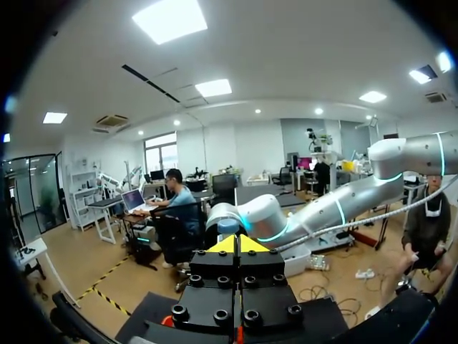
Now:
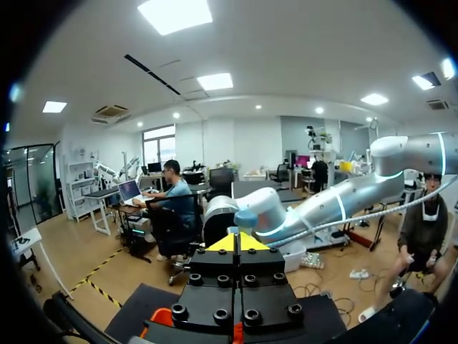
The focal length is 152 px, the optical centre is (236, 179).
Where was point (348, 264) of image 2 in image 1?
[353, 265]
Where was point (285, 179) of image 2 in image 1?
[288, 182]
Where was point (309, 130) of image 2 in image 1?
[309, 133]
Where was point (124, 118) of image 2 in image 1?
[125, 127]
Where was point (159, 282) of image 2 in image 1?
[167, 290]
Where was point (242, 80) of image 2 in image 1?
[240, 86]
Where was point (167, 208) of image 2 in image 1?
[171, 216]
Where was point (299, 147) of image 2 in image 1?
[300, 150]
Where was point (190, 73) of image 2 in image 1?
[188, 81]
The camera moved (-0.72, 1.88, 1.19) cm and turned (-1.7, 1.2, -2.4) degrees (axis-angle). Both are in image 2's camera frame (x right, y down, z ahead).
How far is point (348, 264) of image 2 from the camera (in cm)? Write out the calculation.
In image 1: (353, 265)
Lens distortion: too large to triangulate
Depth by eye ~ 119.9 cm
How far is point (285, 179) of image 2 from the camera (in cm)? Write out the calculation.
In image 1: (288, 182)
Lens distortion: small
Without the rotation = (288, 182) rotated by (1.7, -1.2, 2.4) degrees = (284, 180)
Shift in x = 284 - 285 = -1 px, too small to triangulate
Depth by eye ~ 458.4 cm
